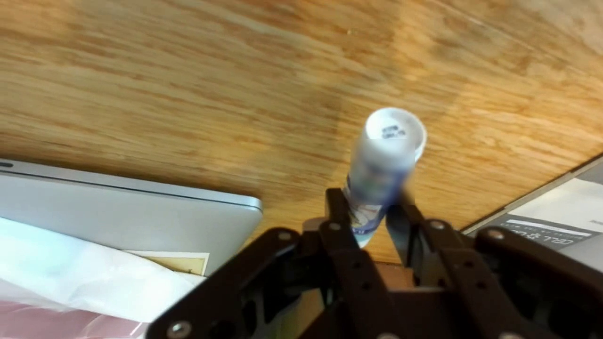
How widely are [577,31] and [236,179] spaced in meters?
0.178

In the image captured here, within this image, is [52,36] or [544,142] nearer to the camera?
[52,36]

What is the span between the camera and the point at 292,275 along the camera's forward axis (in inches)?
4.70

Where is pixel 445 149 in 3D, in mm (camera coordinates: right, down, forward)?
(82, -13, 198)

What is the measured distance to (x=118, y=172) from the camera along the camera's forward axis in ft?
0.653

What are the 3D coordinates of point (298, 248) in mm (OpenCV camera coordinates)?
(-2, 26, 119)

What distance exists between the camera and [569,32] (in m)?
0.136

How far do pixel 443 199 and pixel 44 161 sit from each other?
25.2cm

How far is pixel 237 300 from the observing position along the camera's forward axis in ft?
0.296

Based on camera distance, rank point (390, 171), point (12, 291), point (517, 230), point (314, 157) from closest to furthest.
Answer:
point (390, 171) < point (314, 157) < point (12, 291) < point (517, 230)

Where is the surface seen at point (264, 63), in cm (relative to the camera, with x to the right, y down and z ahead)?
(-1.6, -4.4, 13.9)

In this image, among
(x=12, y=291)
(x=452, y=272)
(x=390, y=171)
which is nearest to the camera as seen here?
(x=452, y=272)

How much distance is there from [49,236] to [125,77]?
147 millimetres

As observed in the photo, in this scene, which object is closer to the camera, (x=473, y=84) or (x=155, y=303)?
(x=473, y=84)

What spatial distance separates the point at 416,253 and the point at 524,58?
0.095 meters

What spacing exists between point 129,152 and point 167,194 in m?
0.033

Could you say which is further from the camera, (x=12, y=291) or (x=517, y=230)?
(x=517, y=230)

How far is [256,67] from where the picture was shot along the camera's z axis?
5.53 inches

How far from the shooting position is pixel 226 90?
0.494ft

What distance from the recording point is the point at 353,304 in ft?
0.264

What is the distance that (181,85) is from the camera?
0.147 metres

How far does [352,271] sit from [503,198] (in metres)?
0.212

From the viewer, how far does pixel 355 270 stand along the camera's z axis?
9.5 cm
